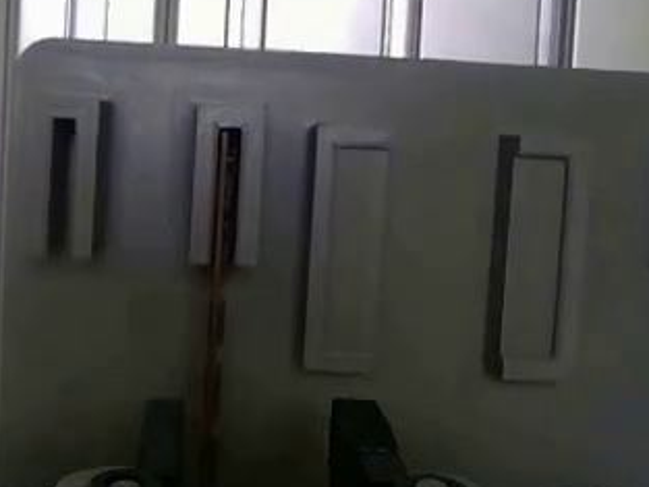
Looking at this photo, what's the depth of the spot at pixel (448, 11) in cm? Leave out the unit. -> 20.9
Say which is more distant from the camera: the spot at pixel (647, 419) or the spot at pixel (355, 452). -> spot at pixel (647, 419)
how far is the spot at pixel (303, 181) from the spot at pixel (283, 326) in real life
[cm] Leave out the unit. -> 3.6
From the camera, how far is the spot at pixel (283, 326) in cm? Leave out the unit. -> 20.2
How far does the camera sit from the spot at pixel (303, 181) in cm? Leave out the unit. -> 19.8
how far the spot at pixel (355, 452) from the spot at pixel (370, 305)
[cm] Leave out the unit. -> 6.9
